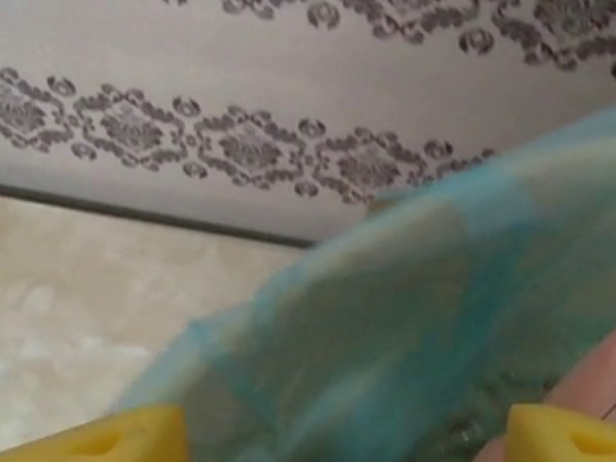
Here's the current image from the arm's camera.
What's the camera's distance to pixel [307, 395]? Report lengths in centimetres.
13.0

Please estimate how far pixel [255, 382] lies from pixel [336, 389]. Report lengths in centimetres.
2.4

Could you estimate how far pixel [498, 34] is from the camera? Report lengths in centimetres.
28.3

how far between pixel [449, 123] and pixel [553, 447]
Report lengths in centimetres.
27.1

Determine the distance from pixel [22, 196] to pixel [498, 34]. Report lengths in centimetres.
29.7

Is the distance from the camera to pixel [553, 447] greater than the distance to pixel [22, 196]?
No.

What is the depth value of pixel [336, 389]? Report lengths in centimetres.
13.5

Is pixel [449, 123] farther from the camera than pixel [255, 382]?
Yes.

